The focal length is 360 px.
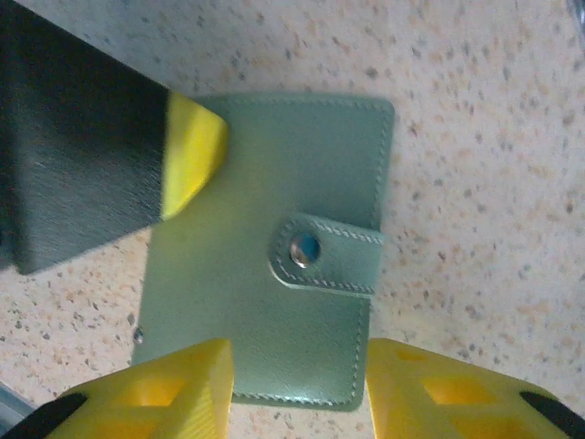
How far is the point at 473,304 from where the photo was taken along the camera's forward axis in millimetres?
120

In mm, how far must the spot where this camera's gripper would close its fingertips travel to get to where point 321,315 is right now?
30

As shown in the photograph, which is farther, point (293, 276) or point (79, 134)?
point (293, 276)

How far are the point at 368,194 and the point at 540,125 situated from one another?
0.188 feet

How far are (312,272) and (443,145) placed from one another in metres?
0.06

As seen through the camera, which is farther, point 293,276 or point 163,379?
point 293,276

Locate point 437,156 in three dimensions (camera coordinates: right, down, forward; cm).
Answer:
(4.8, -2.2, 12.0)

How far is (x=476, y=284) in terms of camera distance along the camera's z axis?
0.392 ft

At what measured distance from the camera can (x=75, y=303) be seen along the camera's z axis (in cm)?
16.0

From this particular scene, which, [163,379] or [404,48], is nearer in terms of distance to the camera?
[163,379]

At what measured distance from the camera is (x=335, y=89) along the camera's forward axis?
0.13 m

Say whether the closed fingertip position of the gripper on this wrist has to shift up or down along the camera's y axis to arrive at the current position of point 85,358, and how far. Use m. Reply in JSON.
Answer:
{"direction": "down", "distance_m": 0.027}

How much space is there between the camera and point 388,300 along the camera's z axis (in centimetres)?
12.7

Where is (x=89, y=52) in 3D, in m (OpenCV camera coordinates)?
(-0.043, -0.036, 0.075)

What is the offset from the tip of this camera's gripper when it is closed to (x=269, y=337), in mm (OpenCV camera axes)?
(-10, 5, 32)

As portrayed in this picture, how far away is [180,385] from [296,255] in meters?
0.05

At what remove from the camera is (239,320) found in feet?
0.42

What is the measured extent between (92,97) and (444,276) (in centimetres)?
11.5

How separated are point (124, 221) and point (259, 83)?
2.82 inches

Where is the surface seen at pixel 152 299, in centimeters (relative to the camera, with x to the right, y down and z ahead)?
(-5.3, 2.9, 13.4)

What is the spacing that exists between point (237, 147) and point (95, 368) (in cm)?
12.0

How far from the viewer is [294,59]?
5.08 inches

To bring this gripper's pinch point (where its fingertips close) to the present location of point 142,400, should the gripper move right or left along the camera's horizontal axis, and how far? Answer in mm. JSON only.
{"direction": "left", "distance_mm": 33}

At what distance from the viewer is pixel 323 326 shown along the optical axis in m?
0.12

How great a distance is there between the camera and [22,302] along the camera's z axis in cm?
16.8
